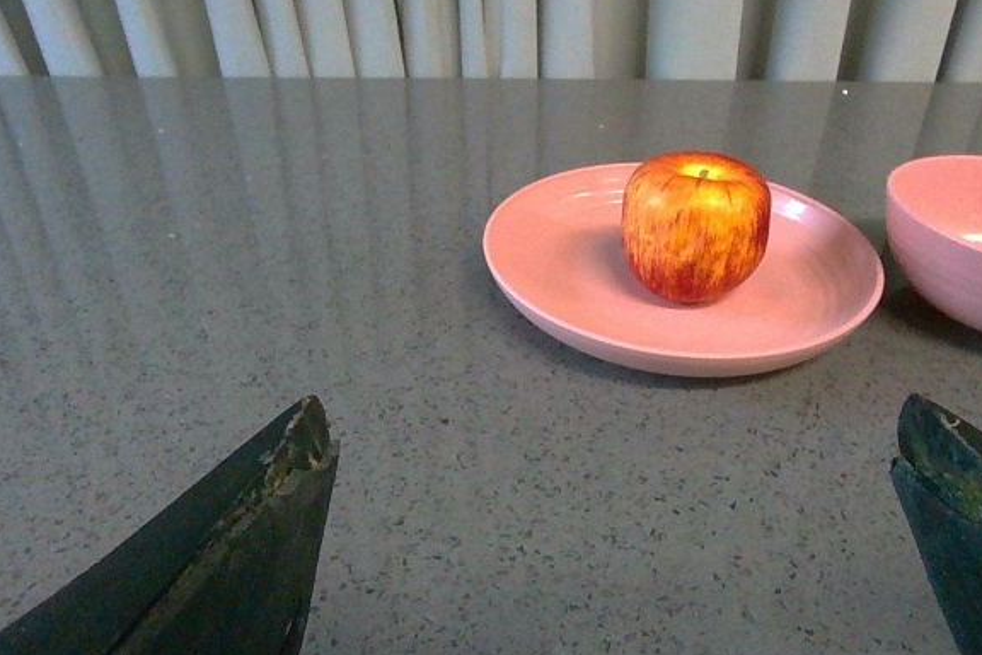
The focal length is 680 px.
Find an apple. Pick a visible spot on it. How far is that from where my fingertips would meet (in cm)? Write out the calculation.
Where the fingertips would meet: at (599, 405), depth ≈ 10.2 cm
Apple: at (696, 226), depth ≈ 29.1 cm
Ahead = object depth - fingertip depth = 29.1 - 10.2 = 18.9 cm
Right of the fingertips ≈ 5.8 cm
Down from the fingertips ≈ -3.7 cm
Total distance = sqrt(ahead^2 + right^2 + down^2) = sqrt(18.9^2 + 5.8^2 + (-3.7)^2) = 20.1 cm
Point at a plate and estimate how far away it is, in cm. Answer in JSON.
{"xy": [558, 272], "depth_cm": 35.5}
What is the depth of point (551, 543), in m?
0.22
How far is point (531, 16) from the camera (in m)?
0.68
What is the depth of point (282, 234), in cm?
40.6
